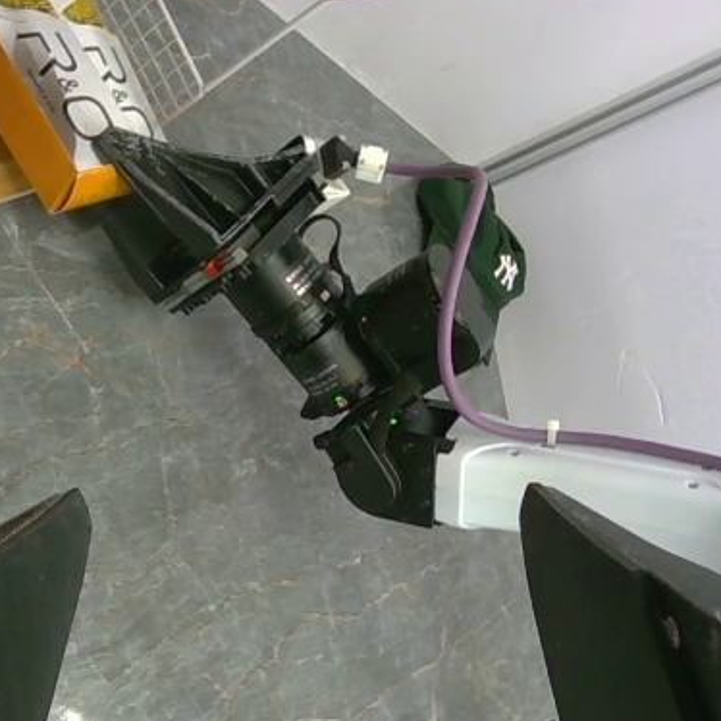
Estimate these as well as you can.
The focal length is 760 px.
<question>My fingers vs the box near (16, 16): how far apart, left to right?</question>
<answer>Maybe 15.2 cm left.</answer>
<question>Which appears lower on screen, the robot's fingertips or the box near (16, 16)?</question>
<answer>The robot's fingertips are lower in the 2D image.</answer>
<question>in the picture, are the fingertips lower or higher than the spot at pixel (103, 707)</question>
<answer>In the picture, the fingertips appear higher than the spot at pixel (103, 707).</answer>
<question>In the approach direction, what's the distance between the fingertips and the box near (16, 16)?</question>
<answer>About 32.8 cm along the axis.</answer>
